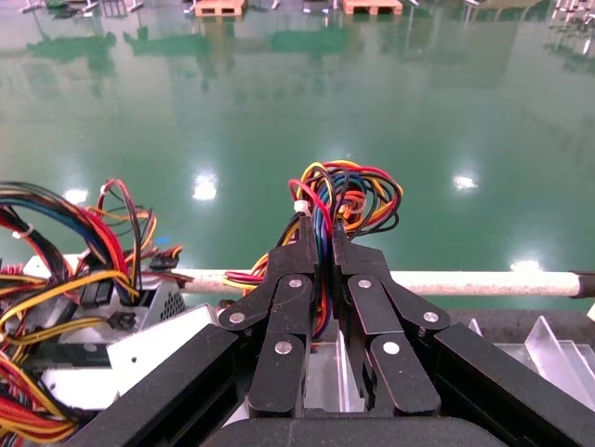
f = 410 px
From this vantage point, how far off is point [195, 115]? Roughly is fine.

294 centimeters

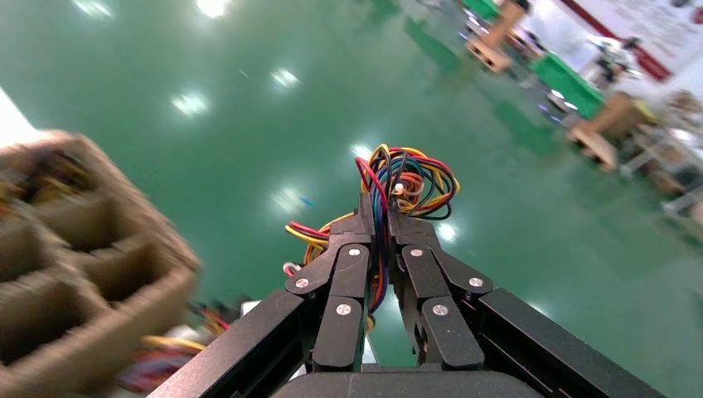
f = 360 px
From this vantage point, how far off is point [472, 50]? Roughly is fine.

546 centimeters

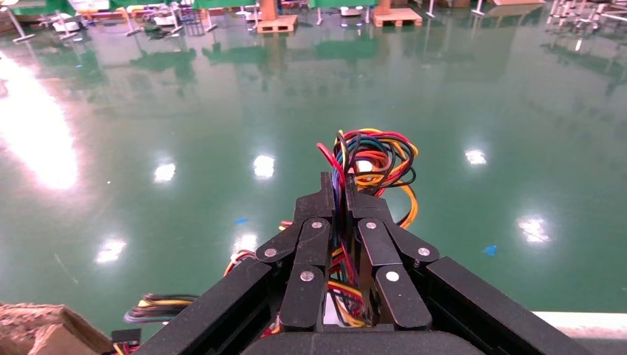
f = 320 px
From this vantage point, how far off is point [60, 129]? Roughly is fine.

280 centimeters

